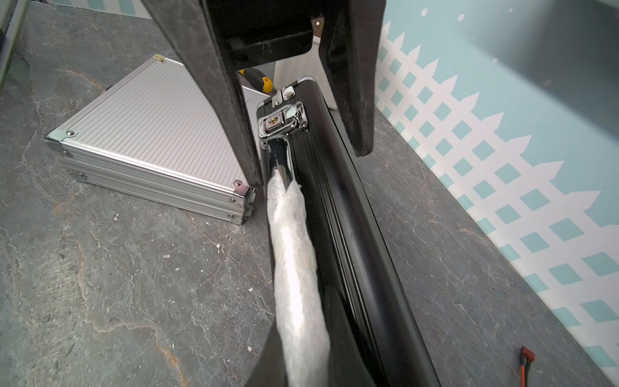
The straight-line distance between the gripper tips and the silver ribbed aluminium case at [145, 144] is 25.8 cm.
